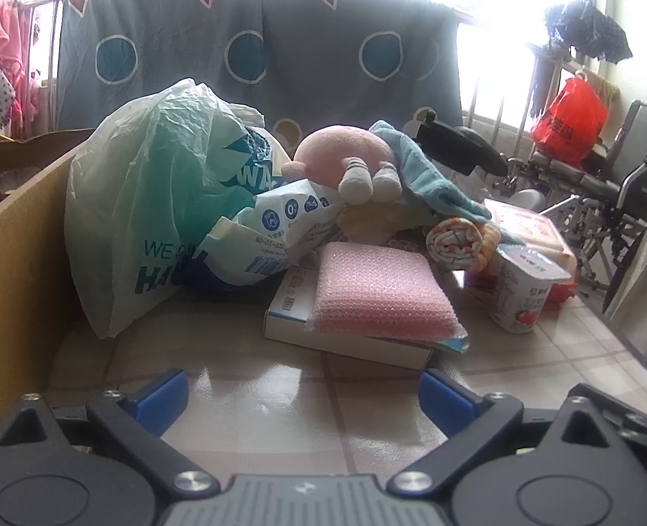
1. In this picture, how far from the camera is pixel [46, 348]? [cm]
19.9cm
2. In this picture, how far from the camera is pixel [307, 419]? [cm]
20.2cm
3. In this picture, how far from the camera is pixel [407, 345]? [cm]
24.0cm
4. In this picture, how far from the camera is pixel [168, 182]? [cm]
23.2cm
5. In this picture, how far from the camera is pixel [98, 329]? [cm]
22.1cm
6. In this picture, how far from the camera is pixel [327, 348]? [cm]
24.9cm
